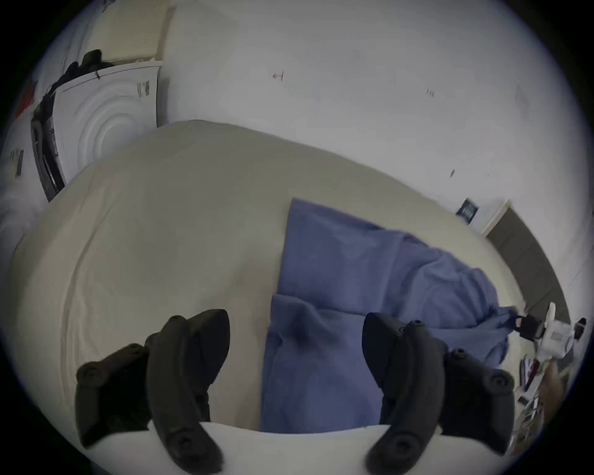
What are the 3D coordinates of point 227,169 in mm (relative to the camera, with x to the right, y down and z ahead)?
(-160, -158, 362)

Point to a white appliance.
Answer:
[106,121]

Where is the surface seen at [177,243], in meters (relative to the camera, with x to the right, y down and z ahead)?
(-0.163, 0.007, 0.202)

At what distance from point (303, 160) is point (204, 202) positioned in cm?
36.3

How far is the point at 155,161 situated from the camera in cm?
32.2

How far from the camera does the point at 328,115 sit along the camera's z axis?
630mm

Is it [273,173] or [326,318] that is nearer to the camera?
[326,318]

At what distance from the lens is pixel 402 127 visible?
0.59 metres

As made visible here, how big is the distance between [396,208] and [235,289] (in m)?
0.49

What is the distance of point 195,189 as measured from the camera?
28.6cm

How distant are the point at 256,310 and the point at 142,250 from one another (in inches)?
6.98

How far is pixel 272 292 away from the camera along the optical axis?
0.20 metres

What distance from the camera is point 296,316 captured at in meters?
0.18

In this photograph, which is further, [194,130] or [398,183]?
[398,183]

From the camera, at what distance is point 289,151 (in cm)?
55.7

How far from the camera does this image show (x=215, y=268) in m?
0.20

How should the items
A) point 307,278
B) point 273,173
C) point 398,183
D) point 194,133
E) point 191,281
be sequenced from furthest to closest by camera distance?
point 398,183 → point 194,133 → point 273,173 → point 307,278 → point 191,281
